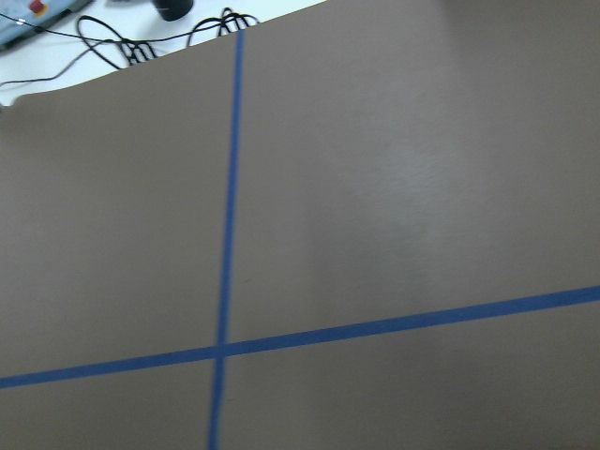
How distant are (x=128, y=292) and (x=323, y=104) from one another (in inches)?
10.47

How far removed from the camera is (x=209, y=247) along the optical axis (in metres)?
0.402

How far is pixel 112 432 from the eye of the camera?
1.128 feet

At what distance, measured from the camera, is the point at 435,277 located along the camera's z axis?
1.088 feet

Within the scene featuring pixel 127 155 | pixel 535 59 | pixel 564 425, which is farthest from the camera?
pixel 127 155

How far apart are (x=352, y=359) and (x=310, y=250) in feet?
0.319

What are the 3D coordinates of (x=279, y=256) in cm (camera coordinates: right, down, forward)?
(-1.8, 2.9, 37.7)

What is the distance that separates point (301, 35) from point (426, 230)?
0.291 m

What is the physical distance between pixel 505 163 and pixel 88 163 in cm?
44.1

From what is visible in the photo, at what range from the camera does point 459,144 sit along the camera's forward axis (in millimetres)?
380

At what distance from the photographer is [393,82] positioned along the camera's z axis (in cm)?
43.3

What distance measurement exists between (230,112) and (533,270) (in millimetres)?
336

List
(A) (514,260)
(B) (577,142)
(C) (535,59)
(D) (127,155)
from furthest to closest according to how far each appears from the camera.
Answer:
(D) (127,155)
(C) (535,59)
(B) (577,142)
(A) (514,260)

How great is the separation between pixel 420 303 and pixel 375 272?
0.139 ft

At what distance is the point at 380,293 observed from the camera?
337 millimetres

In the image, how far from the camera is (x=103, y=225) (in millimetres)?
451

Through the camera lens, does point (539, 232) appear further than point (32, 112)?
No

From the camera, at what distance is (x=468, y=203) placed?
1.156 feet

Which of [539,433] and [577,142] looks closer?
[539,433]

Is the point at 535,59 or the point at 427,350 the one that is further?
the point at 535,59

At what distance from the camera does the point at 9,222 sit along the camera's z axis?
1.615ft

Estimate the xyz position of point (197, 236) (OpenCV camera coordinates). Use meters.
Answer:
(-0.098, 0.012, 0.411)

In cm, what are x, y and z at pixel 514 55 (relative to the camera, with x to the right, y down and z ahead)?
(20.2, -15.9, 40.8)
